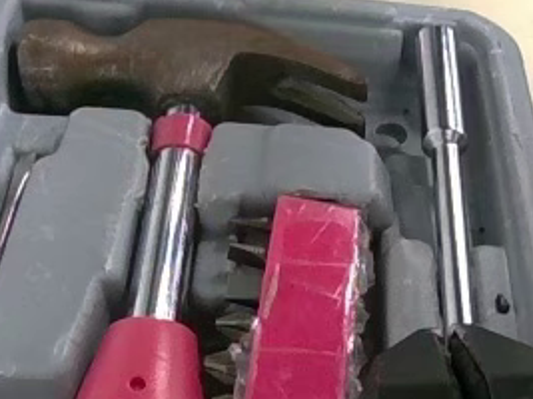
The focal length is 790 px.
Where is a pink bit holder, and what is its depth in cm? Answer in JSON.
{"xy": [304, 306], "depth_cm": 13.3}
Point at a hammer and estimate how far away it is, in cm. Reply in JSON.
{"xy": [144, 398], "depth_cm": 11.8}
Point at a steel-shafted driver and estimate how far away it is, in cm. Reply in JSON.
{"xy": [448, 196], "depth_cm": 15.3}
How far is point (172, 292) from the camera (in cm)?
13.3
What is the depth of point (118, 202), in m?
0.142
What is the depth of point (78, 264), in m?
0.133
